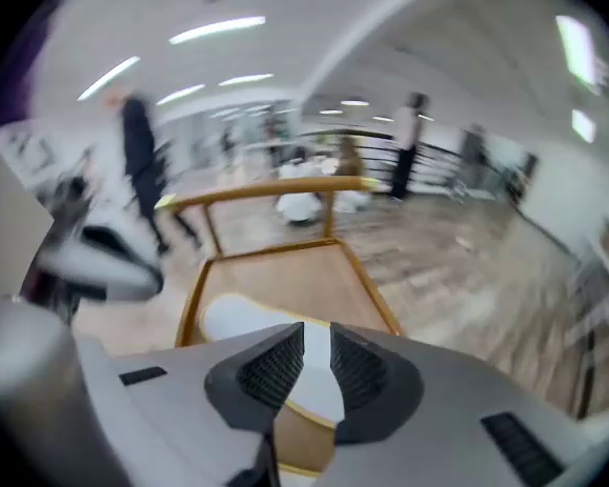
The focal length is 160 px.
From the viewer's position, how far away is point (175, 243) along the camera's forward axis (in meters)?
1.736

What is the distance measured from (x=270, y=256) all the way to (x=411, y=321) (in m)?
0.959

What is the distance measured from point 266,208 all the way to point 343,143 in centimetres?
132.8

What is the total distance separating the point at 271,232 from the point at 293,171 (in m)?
0.683

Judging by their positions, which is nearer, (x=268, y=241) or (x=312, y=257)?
(x=312, y=257)

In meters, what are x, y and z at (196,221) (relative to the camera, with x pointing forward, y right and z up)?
(2.153, -1.621, 0.335)

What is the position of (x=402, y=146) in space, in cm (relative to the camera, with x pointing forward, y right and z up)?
(183.8, 136.7, 139.4)

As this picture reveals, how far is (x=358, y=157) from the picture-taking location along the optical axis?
1.657 m

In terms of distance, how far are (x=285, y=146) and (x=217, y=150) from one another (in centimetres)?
184.5

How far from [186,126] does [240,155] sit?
180.9 cm

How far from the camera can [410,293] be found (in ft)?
3.095

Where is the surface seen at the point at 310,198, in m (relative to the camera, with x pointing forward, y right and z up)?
(1.630, 0.063, 0.472)

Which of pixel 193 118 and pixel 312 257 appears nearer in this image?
pixel 312 257

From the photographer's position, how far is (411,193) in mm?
2694

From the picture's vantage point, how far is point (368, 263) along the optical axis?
4.017 feet

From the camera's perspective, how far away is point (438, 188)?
278.8cm

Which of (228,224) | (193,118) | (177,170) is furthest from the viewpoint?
(177,170)

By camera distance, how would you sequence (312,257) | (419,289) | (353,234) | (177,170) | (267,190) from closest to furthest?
(267,190) < (312,257) < (419,289) < (353,234) < (177,170)

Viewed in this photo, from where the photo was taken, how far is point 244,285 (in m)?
0.259

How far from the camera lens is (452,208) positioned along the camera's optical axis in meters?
2.134

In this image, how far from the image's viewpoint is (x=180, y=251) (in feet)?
5.208

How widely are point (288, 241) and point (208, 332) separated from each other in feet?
4.558

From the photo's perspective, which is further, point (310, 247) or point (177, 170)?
point (177, 170)
